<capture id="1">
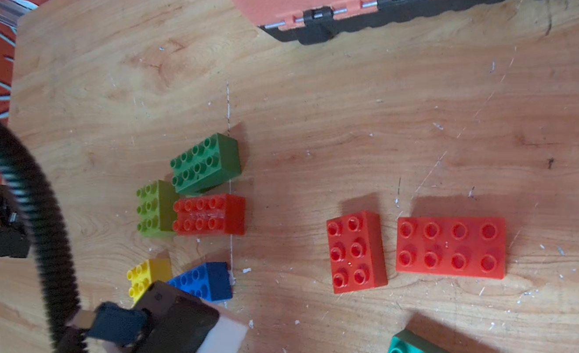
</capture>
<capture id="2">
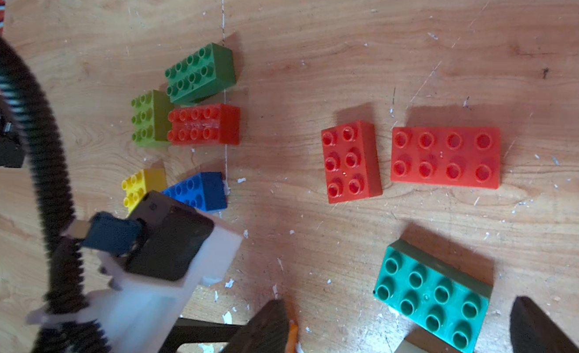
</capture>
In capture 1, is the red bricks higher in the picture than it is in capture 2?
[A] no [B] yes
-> A
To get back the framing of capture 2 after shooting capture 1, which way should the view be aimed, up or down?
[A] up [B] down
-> B
